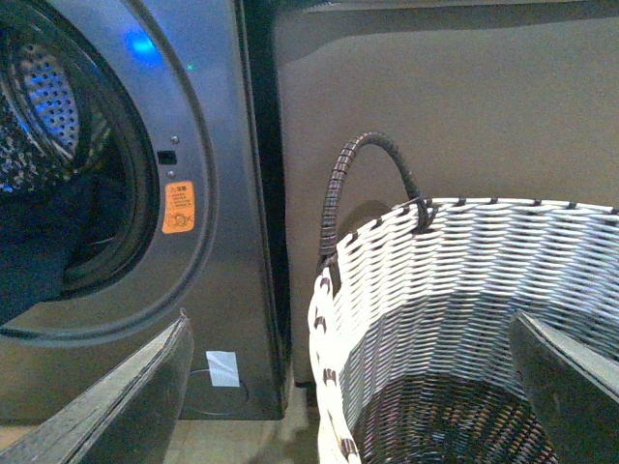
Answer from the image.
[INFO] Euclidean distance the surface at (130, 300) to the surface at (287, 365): 259 millimetres.
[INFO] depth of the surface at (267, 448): 613 millimetres.
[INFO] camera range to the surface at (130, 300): 503 millimetres.
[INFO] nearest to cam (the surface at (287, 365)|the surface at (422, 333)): The surface at (422, 333).
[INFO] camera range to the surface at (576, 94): 358 millimetres.
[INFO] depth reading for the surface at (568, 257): 398 millimetres.
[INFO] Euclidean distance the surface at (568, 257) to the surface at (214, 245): 386 millimetres.
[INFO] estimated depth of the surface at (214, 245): 452 millimetres.
